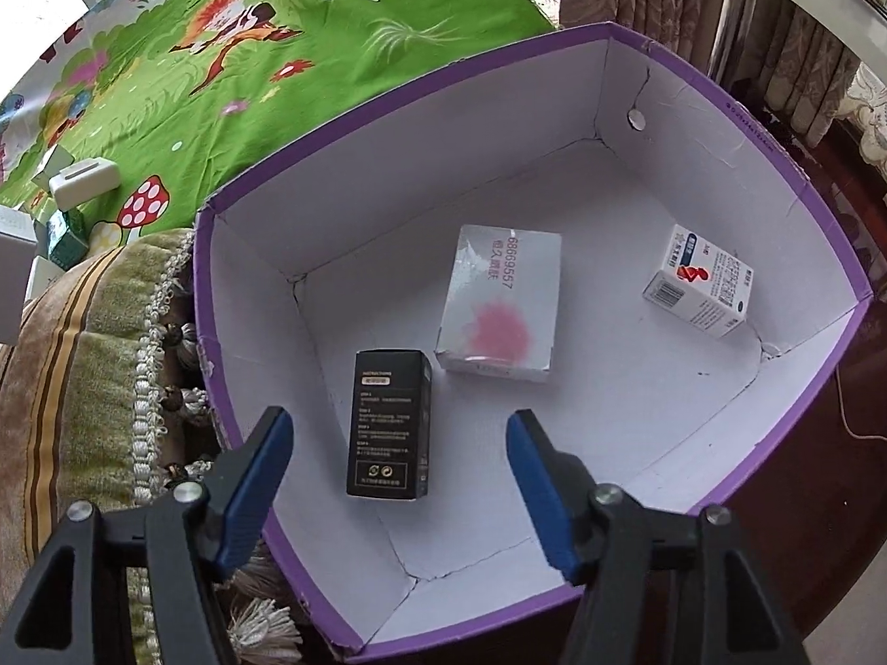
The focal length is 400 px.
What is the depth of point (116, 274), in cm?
16.0
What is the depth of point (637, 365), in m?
0.223
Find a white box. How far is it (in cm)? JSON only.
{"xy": [698, 282], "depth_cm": 19.5}
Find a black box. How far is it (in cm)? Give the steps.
Position in the image: (393, 379)
Endpoints: (386, 498), (395, 349)
Apparent size = √((395 − 386)² + (498 − 349)²) = 149 px
Physical size ≈ 8.2 cm
Distance from the camera = focal length × physical size / apparent size = 400 × 8.2 / 149 = 22.0 cm
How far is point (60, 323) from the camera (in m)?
0.133
